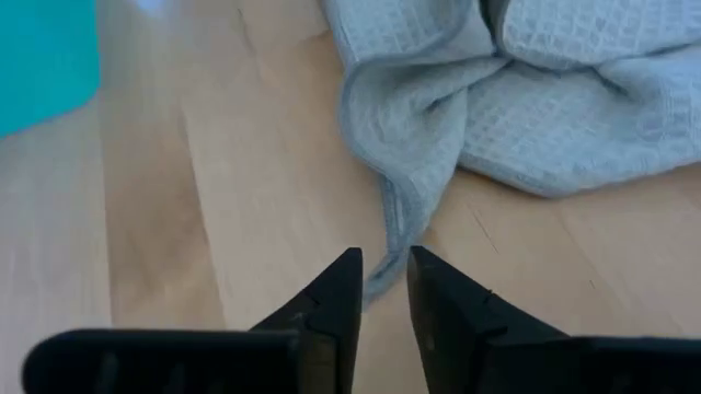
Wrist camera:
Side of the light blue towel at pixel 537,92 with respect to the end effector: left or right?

right

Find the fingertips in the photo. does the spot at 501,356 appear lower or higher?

lower

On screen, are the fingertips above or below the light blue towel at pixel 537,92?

below

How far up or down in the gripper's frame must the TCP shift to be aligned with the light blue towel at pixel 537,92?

0.047 m up

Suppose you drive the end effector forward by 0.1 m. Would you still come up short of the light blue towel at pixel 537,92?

no

